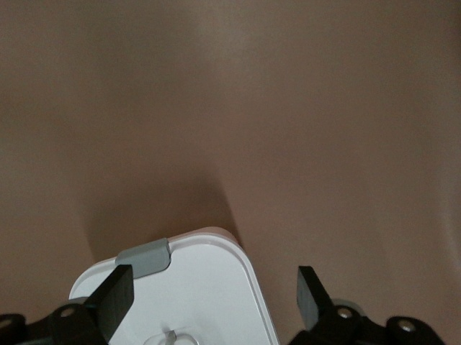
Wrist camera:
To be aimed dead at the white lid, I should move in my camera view down.
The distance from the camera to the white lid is 326 mm.
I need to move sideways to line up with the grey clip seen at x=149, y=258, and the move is 84 mm to the left.
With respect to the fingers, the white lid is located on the left.
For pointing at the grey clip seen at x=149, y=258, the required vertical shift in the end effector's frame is down.
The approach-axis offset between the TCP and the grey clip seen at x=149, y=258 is 148 mm.
